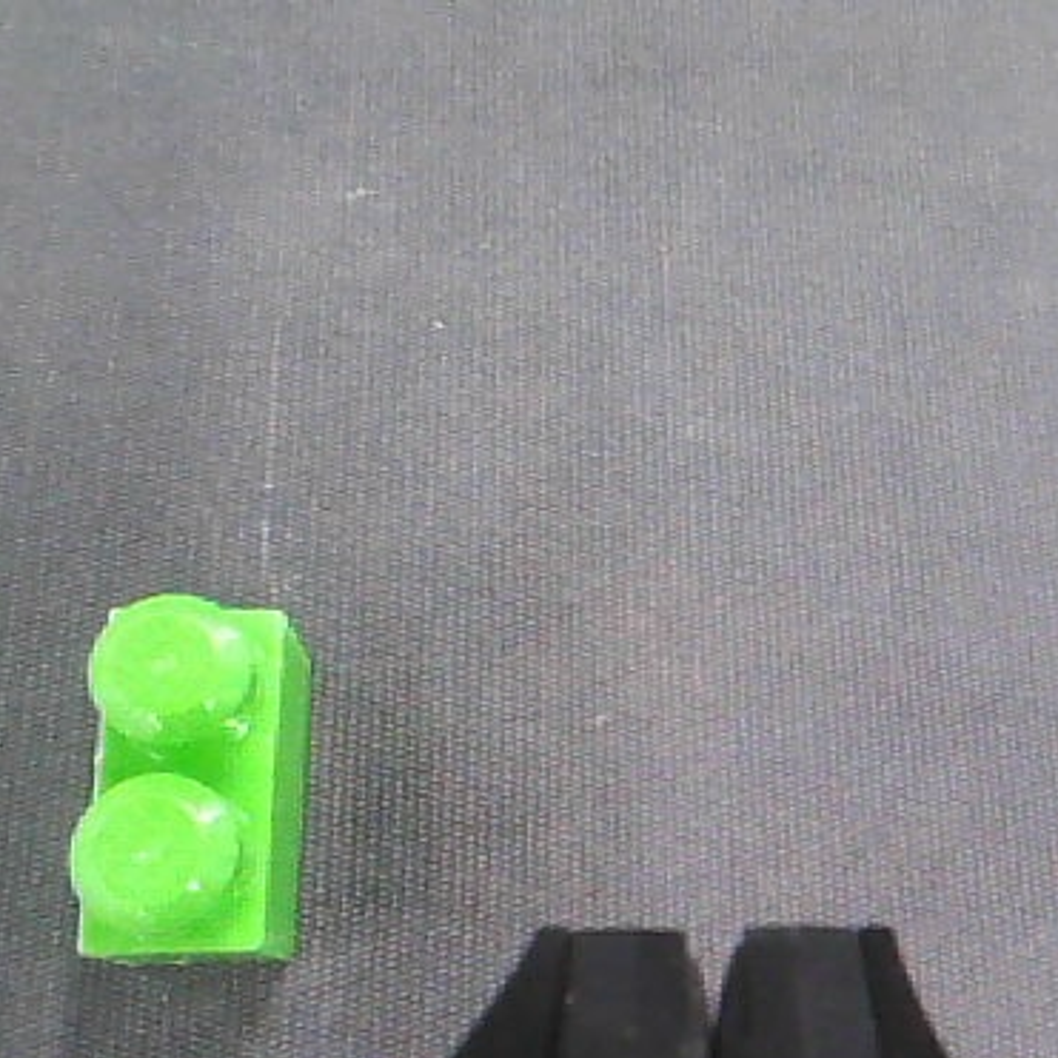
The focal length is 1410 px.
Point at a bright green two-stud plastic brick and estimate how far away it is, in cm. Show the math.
Position in the image: (198, 785)
Edge pixels: (178, 958), (204, 600)
Apparent span = sqrt((204 - 178)^2 + (958 - 600)^2) = 359 px
Actual span ≈ 6.3 cm
Depth = focal length * actual span / apparent span = 1410 * 6.3 / 359 = 24.7 cm
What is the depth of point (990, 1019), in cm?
29.4
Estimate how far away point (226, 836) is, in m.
0.245
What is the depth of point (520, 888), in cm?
29.2
